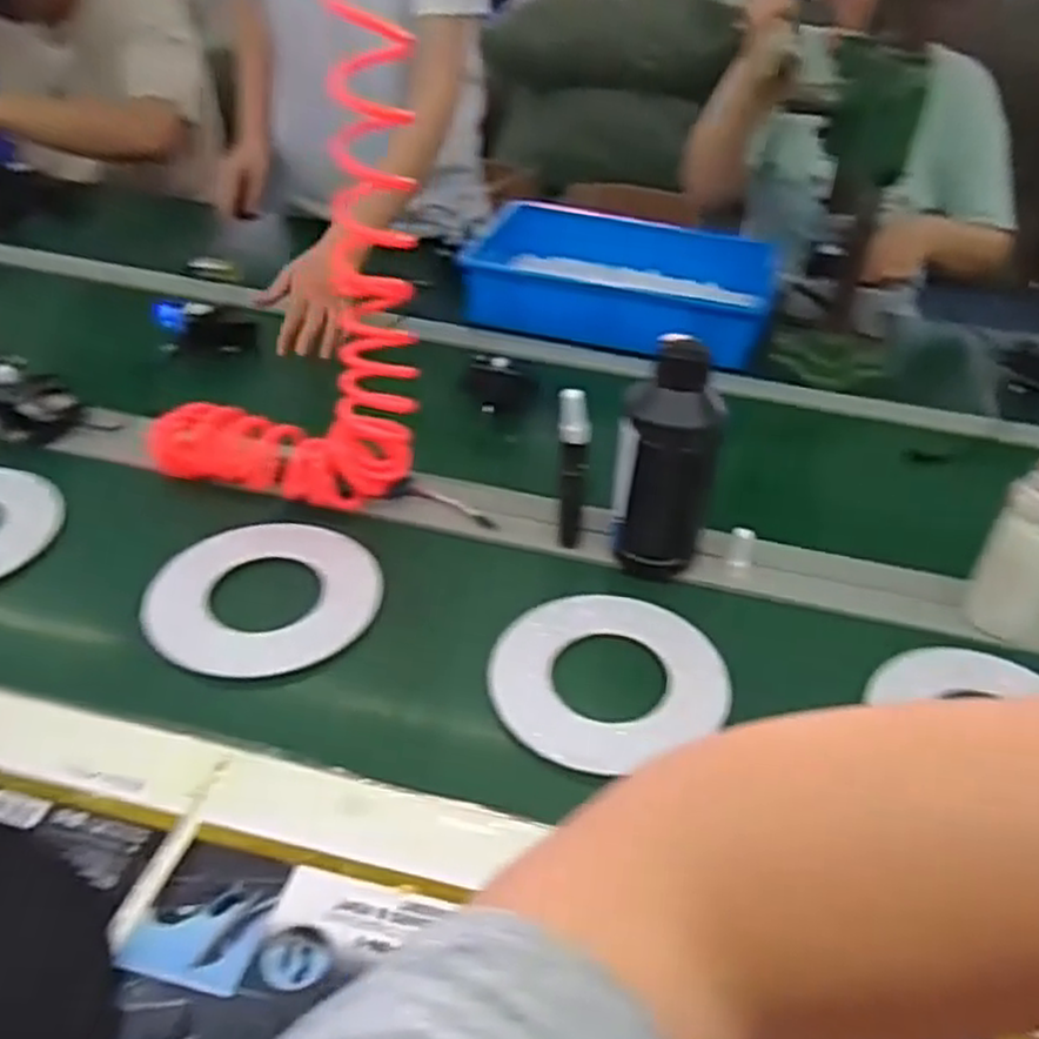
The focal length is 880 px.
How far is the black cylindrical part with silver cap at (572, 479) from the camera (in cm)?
83.7
